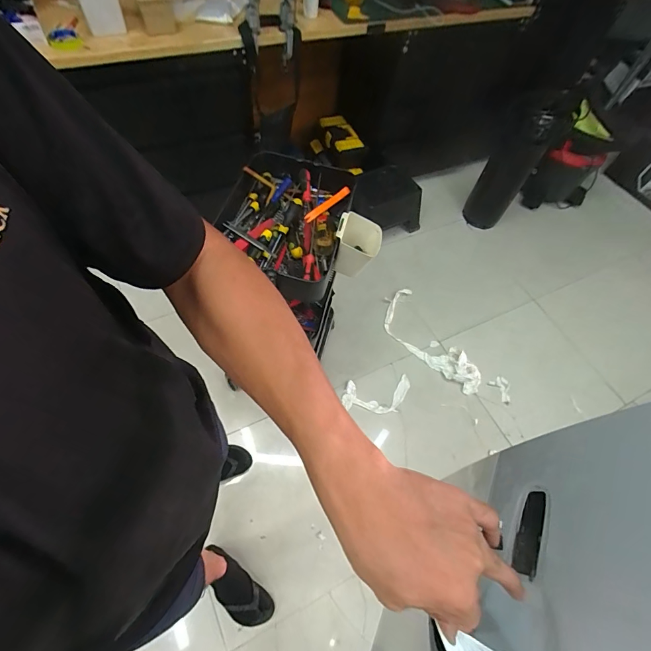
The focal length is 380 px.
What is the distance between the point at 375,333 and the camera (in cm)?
171.3

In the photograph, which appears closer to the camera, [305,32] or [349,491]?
[349,491]

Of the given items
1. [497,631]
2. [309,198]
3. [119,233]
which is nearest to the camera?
[119,233]

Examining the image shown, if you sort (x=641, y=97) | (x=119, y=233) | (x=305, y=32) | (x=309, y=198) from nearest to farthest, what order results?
1. (x=119, y=233)
2. (x=309, y=198)
3. (x=305, y=32)
4. (x=641, y=97)

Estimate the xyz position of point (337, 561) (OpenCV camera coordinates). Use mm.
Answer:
(40, 774, 1239)

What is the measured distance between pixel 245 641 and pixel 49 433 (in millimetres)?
1297

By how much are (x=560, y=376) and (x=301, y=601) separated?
54.16 inches

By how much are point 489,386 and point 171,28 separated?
179.6 centimetres

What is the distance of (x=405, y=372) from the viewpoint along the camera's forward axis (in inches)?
64.02

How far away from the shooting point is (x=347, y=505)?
24.9cm

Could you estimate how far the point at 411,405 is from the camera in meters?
1.557

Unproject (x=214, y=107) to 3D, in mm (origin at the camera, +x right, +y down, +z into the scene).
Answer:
(-412, -810, 1402)

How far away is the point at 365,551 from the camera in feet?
0.795

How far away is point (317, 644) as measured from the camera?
3.672 ft

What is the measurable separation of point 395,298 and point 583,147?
4.217ft

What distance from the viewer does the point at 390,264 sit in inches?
76.25

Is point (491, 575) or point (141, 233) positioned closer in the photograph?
point (141, 233)

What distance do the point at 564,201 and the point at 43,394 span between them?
102.12 inches

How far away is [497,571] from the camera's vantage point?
0.276m

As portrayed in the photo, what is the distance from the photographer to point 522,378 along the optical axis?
1702mm

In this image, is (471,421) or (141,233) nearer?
(141,233)

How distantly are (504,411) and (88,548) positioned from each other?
1630mm

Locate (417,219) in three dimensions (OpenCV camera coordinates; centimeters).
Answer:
(51.9, -59.8, 213.9)
